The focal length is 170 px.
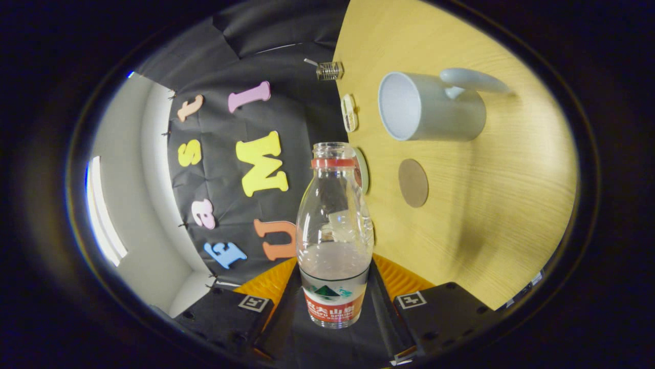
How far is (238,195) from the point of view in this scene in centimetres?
89.9

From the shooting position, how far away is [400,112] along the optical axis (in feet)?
0.42

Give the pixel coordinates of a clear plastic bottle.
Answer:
[334, 231]

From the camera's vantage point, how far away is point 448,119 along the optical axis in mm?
99

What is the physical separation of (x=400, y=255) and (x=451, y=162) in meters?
0.32

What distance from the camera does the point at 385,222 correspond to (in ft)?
1.54

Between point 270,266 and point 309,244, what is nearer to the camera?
point 309,244

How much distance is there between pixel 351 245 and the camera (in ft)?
0.33

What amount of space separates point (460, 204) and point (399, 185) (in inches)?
6.94

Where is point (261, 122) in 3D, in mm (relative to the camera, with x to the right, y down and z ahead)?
(-389, -431, 796)

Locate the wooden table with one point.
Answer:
[485, 220]

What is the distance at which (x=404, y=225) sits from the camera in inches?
13.99

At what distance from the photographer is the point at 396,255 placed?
41.7 centimetres

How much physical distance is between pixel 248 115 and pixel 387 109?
0.93 meters

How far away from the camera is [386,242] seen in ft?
1.59

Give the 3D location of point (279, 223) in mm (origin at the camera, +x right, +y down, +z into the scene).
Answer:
(-306, 212, 914)

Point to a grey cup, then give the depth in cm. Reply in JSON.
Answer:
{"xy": [432, 107], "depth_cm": 9.2}

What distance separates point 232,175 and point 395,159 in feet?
2.97

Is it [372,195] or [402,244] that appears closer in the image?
[402,244]

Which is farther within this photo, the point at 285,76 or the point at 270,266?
the point at 270,266

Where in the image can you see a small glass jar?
[329,70]

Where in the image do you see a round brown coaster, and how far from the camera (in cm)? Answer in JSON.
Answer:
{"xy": [412, 182], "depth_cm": 29.5}

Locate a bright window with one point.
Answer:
(104, 215)
